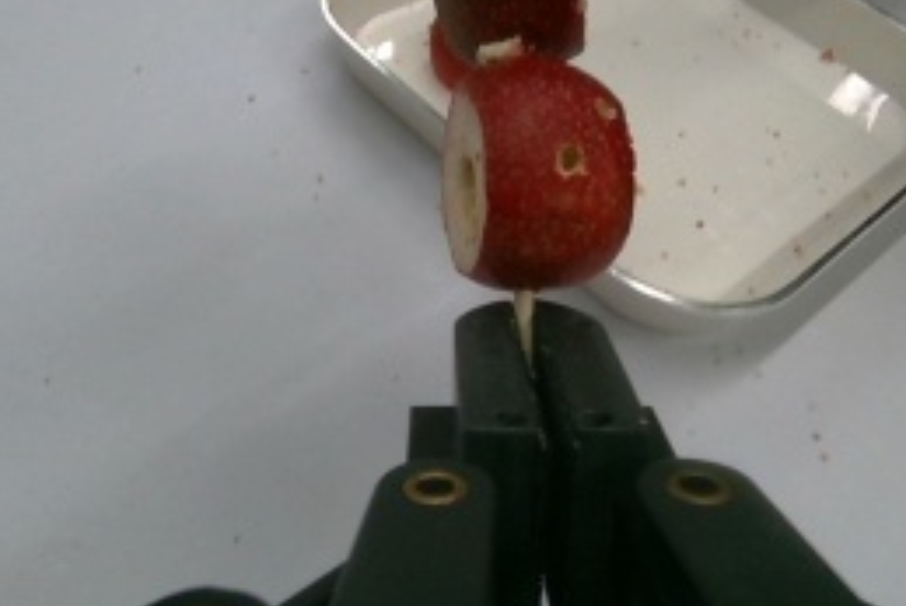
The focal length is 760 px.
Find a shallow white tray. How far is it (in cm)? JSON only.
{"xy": [802, 110], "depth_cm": 22.6}
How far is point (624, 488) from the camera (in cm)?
7.3
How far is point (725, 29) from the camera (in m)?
0.245
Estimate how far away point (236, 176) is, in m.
0.186
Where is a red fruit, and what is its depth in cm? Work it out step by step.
Pixel: (540, 152)
Edges: (538, 57), (538, 288)
Size in the image = 288 - 57 = 231 px
Actual size: about 2.4 cm
Depth = focal length * actual size / size in the image = 760 * 2.4 / 231 = 7.9 cm
